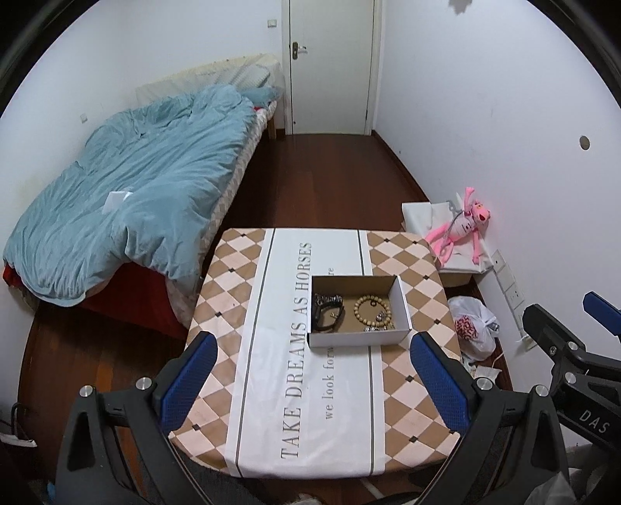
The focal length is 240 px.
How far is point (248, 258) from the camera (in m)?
0.572
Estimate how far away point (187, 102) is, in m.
1.383
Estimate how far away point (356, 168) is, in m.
1.803
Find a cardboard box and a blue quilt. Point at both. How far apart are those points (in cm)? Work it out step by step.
Cardboard box: pixel (320, 286), depth ≈ 47.9 cm
Blue quilt: pixel (171, 151), depth ≈ 78.6 cm
Difference across the image ≈ 79.2 cm
Depth difference = 78.6 - 47.9 = 30.7 cm
Straight-line distance = √(difference across the image² + depth difference²) = √(79.2² + 30.7²) = 84.9 cm
